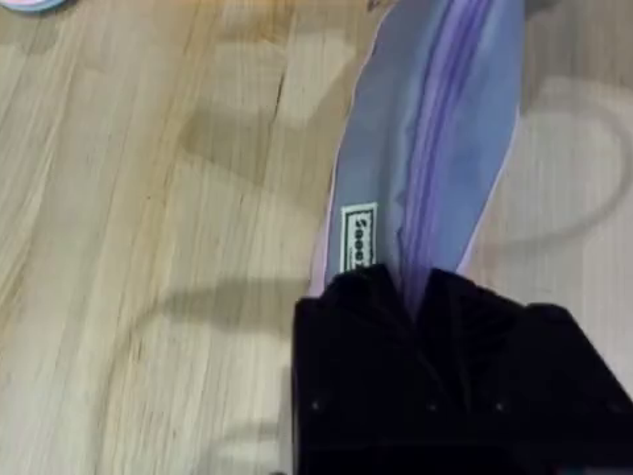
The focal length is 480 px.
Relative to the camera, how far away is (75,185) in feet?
0.95

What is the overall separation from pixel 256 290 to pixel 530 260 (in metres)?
0.15

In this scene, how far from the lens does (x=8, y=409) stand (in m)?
0.26

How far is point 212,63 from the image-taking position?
12.00 inches

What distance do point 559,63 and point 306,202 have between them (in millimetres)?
173

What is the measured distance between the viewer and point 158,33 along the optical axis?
310 mm

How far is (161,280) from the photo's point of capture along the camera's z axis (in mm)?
278

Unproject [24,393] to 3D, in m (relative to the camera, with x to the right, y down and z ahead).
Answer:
(-0.169, 0.090, 0.266)

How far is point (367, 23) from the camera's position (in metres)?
0.31

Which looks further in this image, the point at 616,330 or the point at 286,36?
the point at 286,36

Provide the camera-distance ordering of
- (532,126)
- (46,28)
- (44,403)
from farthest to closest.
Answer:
(46,28) → (532,126) → (44,403)

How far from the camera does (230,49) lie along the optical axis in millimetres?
307

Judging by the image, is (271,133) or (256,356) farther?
(271,133)

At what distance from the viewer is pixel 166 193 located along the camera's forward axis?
28.8 cm

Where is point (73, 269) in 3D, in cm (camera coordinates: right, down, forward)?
(-14.7, 1.9, 28.0)

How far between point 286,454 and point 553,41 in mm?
287

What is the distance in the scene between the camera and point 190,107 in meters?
0.30

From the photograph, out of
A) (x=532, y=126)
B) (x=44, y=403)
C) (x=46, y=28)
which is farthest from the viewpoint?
(x=46, y=28)

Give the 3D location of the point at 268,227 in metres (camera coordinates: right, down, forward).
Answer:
(-0.029, -0.006, 0.283)

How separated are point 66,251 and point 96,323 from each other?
49 millimetres

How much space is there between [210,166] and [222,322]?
3.73 inches

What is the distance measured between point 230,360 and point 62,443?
10.5cm

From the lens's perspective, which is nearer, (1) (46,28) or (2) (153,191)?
(2) (153,191)
